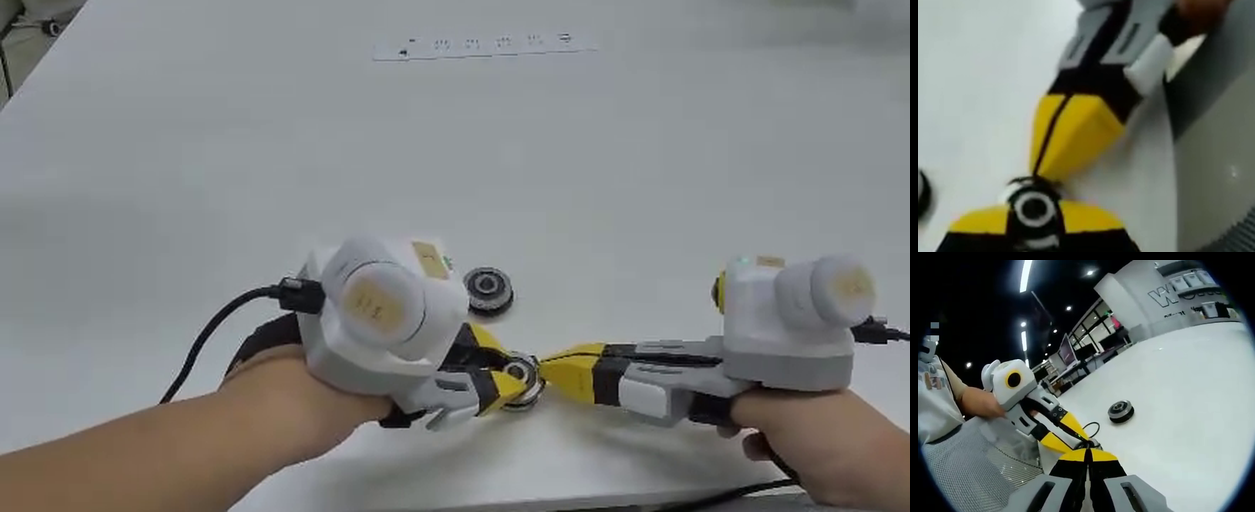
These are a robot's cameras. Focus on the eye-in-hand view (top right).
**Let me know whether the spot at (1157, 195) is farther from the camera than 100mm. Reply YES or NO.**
YES.

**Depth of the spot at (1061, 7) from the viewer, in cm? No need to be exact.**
Close to 32cm.

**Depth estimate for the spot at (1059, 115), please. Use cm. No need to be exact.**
Around 14cm.

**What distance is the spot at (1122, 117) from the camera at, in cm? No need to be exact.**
Depth: 13cm.

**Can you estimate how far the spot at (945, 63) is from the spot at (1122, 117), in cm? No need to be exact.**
Around 19cm, point to point.

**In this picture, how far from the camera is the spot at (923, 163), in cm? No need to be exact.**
15cm or so.

